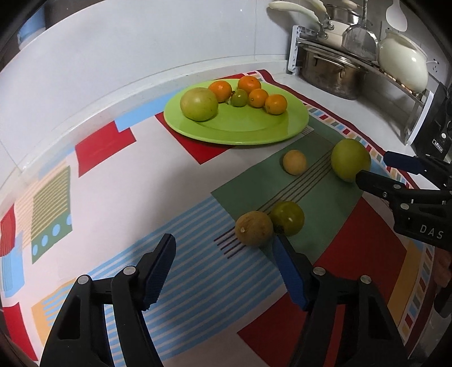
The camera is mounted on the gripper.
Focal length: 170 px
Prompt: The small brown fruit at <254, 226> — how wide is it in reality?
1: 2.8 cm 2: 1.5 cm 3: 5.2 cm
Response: 1

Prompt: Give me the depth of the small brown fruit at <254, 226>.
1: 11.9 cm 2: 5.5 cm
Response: 1

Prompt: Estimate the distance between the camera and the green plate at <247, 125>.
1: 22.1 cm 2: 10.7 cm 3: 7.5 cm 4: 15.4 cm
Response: 1

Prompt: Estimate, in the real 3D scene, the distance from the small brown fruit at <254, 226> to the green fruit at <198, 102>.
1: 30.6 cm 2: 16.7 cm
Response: 2

